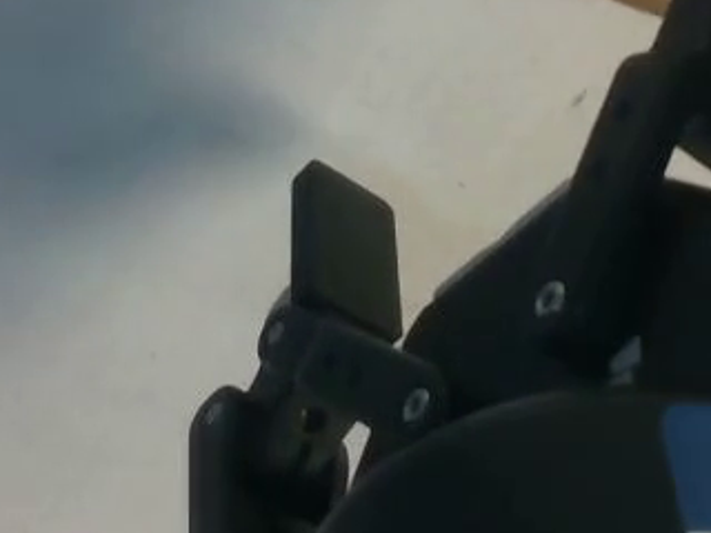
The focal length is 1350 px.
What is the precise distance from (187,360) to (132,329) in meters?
0.018

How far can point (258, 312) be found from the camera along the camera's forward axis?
32.6 centimetres

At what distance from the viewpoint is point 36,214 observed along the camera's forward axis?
0.962 ft

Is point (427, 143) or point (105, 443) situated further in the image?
point (105, 443)

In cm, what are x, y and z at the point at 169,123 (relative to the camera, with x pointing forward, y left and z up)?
(28.2, 3.9, 3.0)

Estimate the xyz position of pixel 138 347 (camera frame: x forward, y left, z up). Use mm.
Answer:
(327, 53, -20)

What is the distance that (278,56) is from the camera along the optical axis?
276 millimetres

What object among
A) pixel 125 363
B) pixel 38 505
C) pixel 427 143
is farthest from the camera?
pixel 38 505

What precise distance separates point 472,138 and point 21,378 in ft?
0.406

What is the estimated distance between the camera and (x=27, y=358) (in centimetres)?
32.3

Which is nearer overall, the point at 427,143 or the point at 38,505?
the point at 427,143

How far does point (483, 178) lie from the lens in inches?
12.20

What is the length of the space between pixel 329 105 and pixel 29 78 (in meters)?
0.063

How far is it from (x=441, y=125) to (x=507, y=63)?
0.020 meters

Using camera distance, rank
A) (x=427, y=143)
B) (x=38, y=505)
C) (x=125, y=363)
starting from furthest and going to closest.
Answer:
(x=38, y=505) > (x=125, y=363) > (x=427, y=143)

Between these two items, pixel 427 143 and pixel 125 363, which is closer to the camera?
pixel 427 143

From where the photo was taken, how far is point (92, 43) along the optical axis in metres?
0.265

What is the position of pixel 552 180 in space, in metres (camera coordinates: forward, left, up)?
(0.314, -0.046, 0.020)

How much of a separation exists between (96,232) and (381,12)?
0.082 m

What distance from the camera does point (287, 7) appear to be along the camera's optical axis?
26.8cm

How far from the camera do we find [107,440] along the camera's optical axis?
349 mm

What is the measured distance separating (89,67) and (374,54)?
0.192ft

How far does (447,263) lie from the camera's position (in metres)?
0.326
